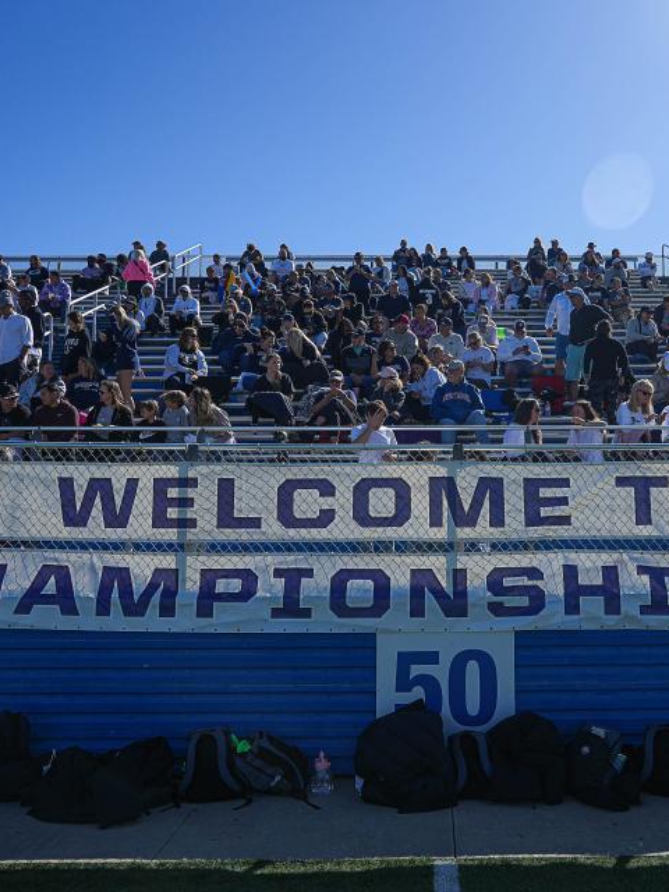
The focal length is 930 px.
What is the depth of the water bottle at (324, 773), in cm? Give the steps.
Opposite edges: (322, 751), (322, 795)
True size ≈ 30.4 cm
Size in the image = 795 - 751 = 44 px
Distance = focal length × true size / size in the image = 930 × 30.4 / 44 = 642.5 cm
